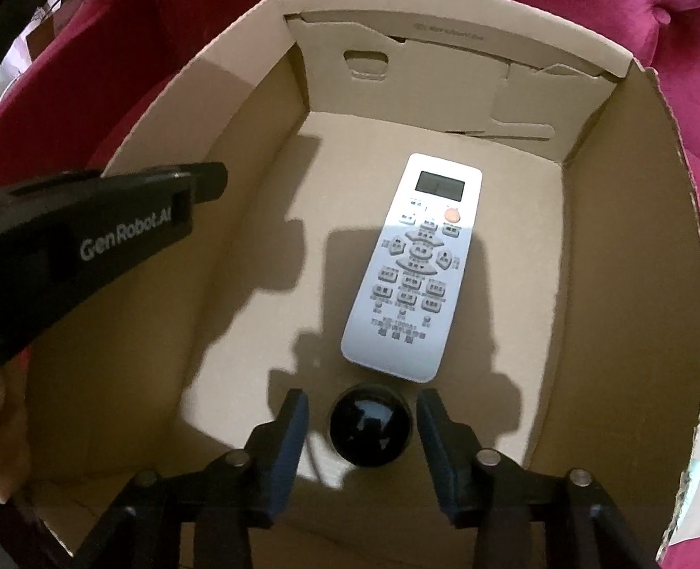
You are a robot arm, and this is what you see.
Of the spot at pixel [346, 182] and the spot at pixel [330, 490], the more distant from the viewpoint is the spot at pixel [346, 182].
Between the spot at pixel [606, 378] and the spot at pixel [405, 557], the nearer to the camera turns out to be the spot at pixel [606, 378].
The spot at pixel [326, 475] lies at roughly 15 cm from the camera.
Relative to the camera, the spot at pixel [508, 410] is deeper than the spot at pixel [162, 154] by 3 cm.
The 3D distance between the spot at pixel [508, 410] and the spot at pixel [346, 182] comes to 17 cm.
